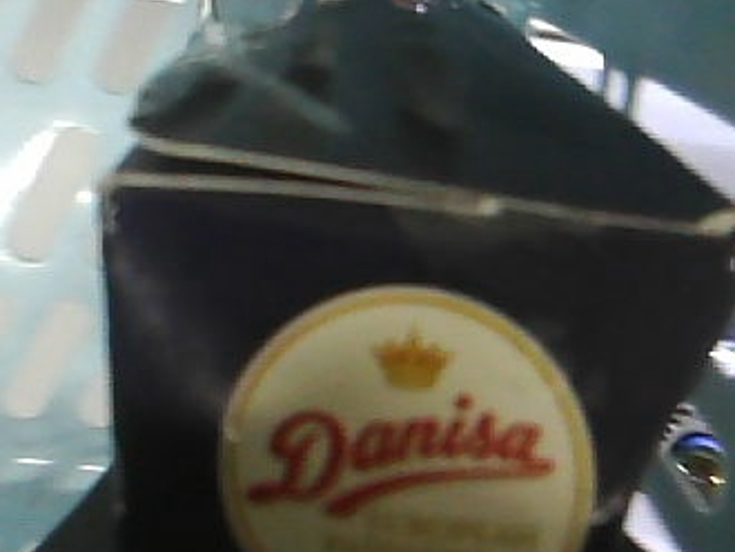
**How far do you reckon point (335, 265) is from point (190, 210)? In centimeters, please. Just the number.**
0.9

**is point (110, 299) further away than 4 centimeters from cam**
Yes.

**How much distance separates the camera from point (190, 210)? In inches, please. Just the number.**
2.6

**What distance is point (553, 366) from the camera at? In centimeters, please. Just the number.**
6.9

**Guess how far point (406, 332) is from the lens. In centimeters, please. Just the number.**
6.8

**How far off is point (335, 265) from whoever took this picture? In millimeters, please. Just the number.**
67

